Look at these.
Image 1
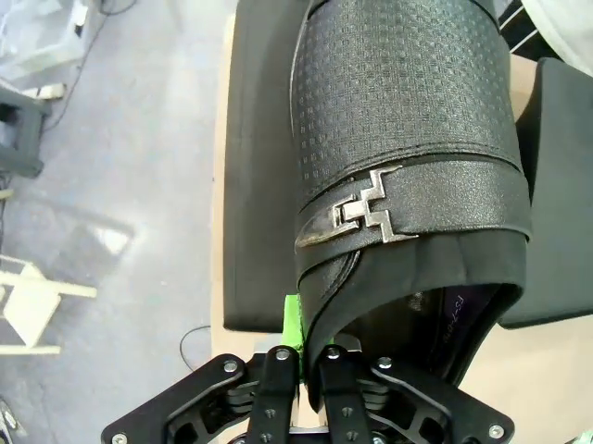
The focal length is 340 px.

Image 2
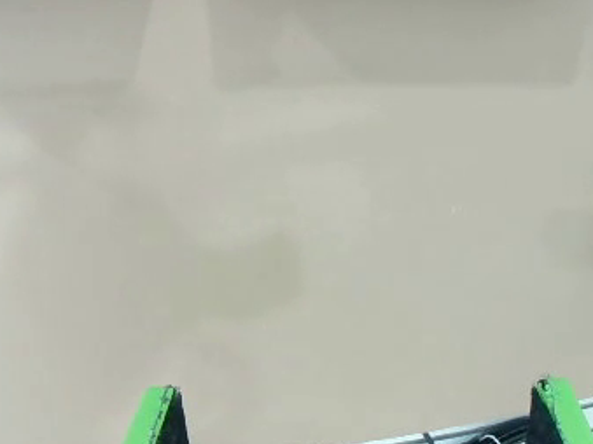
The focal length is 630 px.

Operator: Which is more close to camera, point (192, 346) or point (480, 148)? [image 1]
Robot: Point (480, 148)
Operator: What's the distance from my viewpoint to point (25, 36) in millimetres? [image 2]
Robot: 311 mm
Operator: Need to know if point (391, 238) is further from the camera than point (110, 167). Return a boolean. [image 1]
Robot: False
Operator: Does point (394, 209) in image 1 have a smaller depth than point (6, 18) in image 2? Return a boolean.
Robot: True
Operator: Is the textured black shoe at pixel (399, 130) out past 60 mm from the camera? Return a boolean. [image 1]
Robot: True
